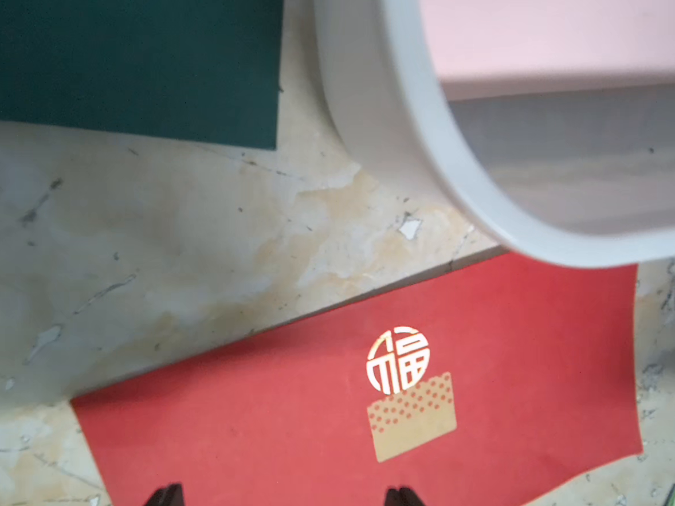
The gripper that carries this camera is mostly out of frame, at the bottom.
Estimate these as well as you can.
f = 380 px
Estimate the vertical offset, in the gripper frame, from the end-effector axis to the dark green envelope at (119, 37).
up: 97 mm
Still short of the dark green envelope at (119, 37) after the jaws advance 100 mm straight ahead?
no
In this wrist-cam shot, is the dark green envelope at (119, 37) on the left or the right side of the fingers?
left
